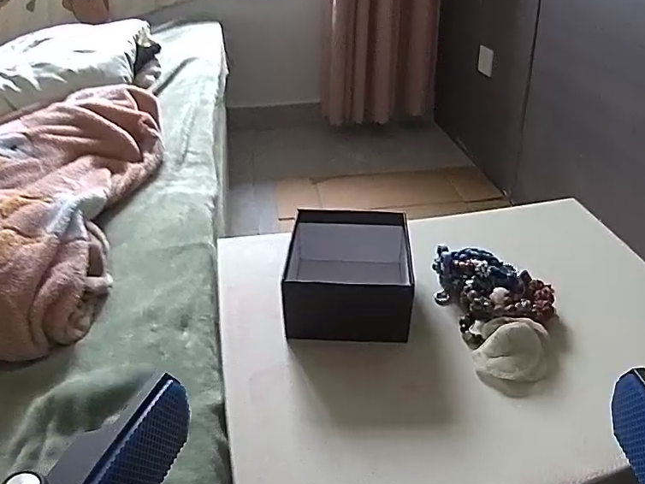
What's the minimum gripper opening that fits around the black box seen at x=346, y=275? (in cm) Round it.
About 11 cm.
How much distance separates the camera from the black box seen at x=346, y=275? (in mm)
430 mm from the camera.
